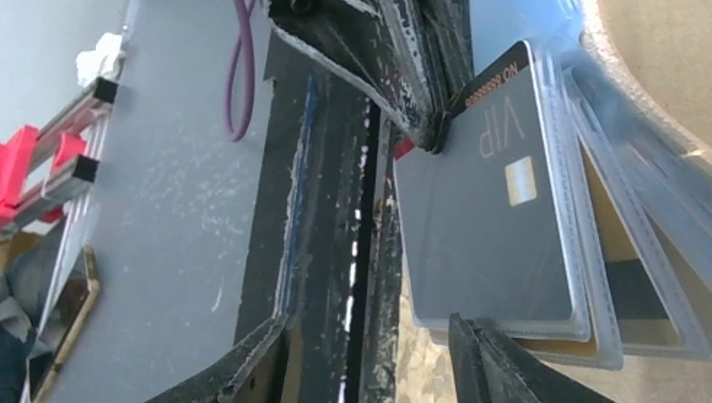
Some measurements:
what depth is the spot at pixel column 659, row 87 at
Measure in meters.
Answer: 0.240 m
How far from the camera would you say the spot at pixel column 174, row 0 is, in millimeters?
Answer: 755 mm
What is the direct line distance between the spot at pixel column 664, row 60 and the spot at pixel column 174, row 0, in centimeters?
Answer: 64.2 cm
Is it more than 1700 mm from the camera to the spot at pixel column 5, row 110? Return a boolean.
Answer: true
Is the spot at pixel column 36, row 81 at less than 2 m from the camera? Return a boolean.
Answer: false
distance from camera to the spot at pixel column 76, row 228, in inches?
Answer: 31.1 in
